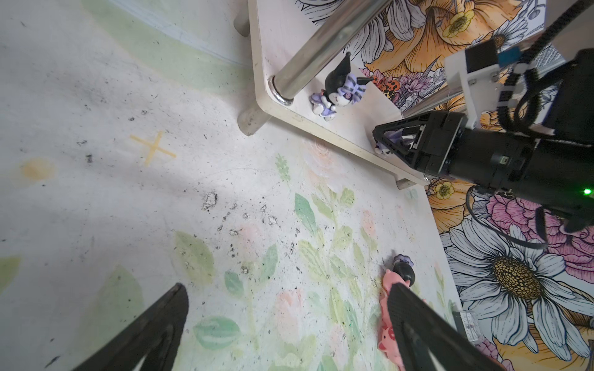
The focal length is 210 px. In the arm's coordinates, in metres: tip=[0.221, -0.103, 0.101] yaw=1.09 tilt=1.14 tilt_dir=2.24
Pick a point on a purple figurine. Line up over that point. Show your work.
Purple figurine: pixel (343, 91)
Spot straight below the gripper: (203, 301)
Offset right in the image ≈ 0.063 m
Offset up in the image ≈ 0.167 m
Image right, in the arm's axes = (cos(yaw), sin(yaw)) = (cos(1.09), sin(1.09)) = (0.462, 0.887)
Image up, in the arm's axes = (-sin(yaw), cos(yaw)) = (-0.887, 0.462)
Move = offset right × image right + offset up × image up = 0.063 × (0.462, 0.887) + 0.167 × (-0.887, 0.462) = (-0.119, 0.133) m
New position = tip + move = (0.221, -0.103) + (-0.119, 0.133) = (0.102, 0.030) m
Length of the move = √((-0.119)² + 0.133²) = 0.178 m
Lined up before the move (within 0.02 m)? 0.178 ≥ 0.02, so no
